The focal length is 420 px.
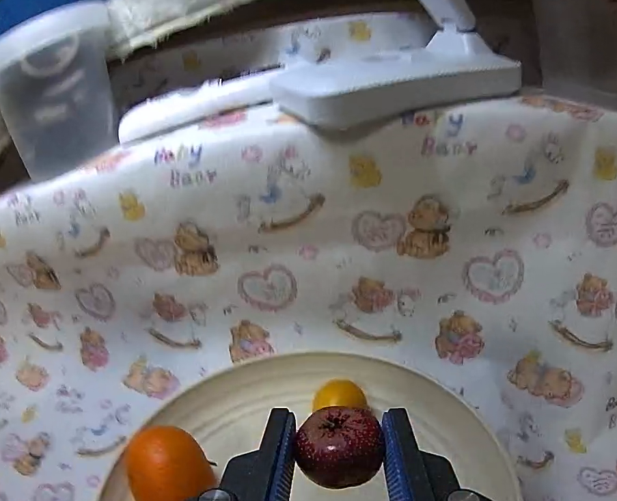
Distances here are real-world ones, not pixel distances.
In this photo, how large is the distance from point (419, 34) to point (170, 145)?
186 mm

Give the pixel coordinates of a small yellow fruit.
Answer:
(339, 395)

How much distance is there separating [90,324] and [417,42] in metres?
0.314

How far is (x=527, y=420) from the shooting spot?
0.203 m

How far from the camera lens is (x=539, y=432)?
0.200 metres

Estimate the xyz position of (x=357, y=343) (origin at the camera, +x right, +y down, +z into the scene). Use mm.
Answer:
(30, 57, 252)

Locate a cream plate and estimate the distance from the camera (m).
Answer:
(469, 439), 0.166 m

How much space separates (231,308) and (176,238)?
0.057 metres

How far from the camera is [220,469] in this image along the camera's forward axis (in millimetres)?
194

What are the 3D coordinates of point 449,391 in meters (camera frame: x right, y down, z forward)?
(0.068, 0.067, 0.185)

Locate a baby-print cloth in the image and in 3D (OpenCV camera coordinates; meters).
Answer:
[475, 262], at (0.093, 0.005, 0.222)

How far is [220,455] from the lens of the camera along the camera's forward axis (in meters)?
0.202

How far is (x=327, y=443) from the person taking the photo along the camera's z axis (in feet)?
0.340

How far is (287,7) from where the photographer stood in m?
0.279

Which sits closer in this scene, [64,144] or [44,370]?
[64,144]

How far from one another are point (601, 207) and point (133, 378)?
32.0 centimetres

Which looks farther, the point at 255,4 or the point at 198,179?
the point at 255,4

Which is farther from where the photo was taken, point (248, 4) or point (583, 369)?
point (248, 4)

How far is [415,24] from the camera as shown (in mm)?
263

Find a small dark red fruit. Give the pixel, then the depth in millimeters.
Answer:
(339,448), 102 millimeters

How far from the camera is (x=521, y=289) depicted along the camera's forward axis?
21.6 cm
